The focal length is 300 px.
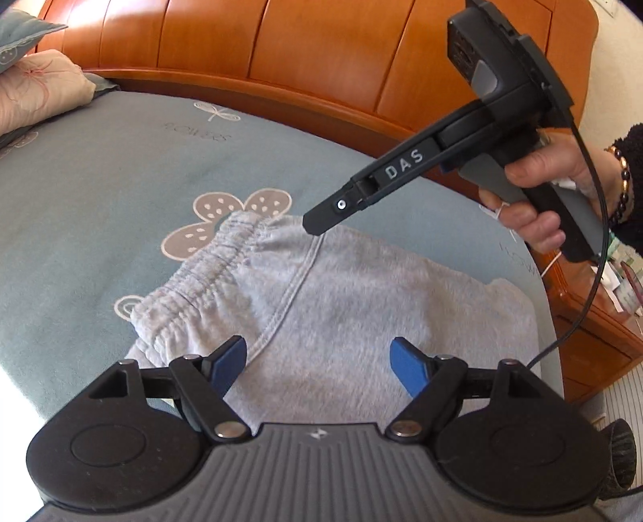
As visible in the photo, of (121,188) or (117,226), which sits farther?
(121,188)

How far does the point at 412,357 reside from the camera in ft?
0.369

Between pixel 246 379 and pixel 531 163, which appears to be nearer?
pixel 531 163

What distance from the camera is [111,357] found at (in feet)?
0.583

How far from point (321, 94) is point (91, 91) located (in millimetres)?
536

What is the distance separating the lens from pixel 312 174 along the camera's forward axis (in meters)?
0.408

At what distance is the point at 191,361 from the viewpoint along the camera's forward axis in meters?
0.097

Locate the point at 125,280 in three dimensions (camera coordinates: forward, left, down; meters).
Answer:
(0.224, 0.170, 0.008)

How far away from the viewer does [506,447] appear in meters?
0.048

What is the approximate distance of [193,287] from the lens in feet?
0.635

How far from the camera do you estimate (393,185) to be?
140mm

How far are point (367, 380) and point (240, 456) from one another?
0.480 ft

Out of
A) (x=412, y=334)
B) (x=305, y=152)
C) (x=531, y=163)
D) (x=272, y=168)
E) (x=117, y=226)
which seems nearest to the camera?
(x=531, y=163)

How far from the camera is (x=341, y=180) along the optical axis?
1.365 ft

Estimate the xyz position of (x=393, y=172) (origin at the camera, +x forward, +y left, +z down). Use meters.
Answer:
(0.138, -0.037, -0.048)

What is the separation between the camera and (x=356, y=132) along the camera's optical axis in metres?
0.493

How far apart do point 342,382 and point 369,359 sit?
0.027 metres

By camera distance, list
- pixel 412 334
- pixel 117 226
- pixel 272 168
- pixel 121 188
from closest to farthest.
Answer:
pixel 412 334, pixel 117 226, pixel 121 188, pixel 272 168

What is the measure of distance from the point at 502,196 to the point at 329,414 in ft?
0.564

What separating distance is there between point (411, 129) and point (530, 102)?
40.4 cm

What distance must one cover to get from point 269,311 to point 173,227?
0.156m

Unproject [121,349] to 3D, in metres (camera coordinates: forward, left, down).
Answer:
(0.185, 0.148, 0.059)

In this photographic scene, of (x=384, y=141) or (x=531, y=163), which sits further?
(x=384, y=141)
